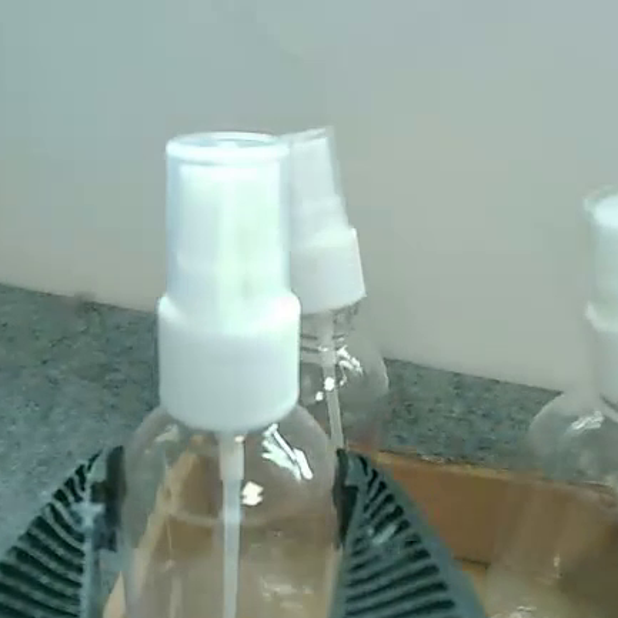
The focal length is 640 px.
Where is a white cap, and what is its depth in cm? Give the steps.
Pixel: (327, 274)
Edges: (304, 132), (331, 308)
Size in pixels = √((331 − 304)² + (308 − 132)²) = 178 px
Physical size ≈ 4.2 cm
Distance from the camera = focal length × physical size ÷ size in pixels = 640 × 4.2 ÷ 178 = 15.1 cm
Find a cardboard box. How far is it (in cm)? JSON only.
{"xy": [464, 500], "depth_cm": 21.5}
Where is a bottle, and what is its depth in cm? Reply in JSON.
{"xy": [229, 521], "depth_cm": 10.9}
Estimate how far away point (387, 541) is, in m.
0.10
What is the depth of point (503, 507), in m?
0.21
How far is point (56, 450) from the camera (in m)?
0.27
